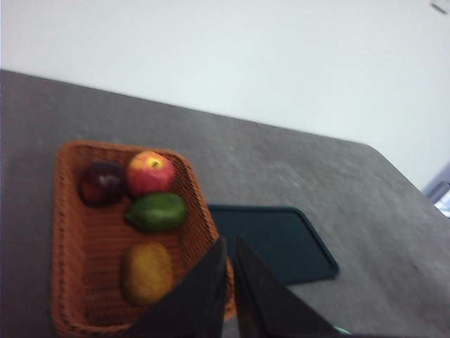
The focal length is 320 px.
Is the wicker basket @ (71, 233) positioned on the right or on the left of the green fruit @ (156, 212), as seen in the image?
Left
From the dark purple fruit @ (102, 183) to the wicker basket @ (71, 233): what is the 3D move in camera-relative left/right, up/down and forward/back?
Left: 8 millimeters, down: 53 millimeters and back: 65 millimeters
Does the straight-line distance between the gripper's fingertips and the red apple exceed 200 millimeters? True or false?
True
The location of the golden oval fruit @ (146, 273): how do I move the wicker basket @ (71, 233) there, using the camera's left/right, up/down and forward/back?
Right: 86 millimeters, down: 43 millimeters and back: 8 millimeters
